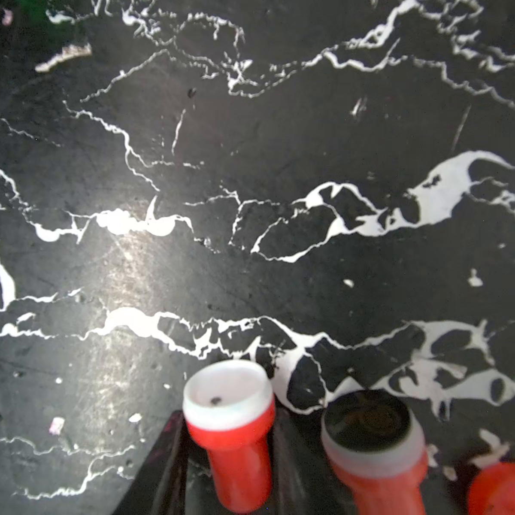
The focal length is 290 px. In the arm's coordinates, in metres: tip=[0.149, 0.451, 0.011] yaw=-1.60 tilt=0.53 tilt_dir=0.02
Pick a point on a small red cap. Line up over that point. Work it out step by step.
Small red cap: at (508, 490)
Going straight down, the gripper lands at: (230, 425)
Gap right in the picture ≈ 0.085 m
Gap up in the picture ≈ -0.014 m
Picture right, in the arm's axes = (cos(yaw), sin(yaw)) = (cos(-1.60), sin(-1.60)) = (-0.029, -1.000)
Picture up, in the arm's axes = (-sin(yaw), cos(yaw)) = (1.000, -0.029)
Move = gap right · picture right + gap up · picture up = 0.085 · (-0.029, -1.000) + (-0.014) · (1.000, -0.029) = (-0.016, -0.085) m
New position = tip + move = (0.149, 0.451) + (-0.016, -0.085) = (0.133, 0.366) m
Distance to move = √((-0.016)² + (-0.085)²) = 0.086 m
Lined up already (within 0.02 m)? 0.086 ≥ 0.02, so no
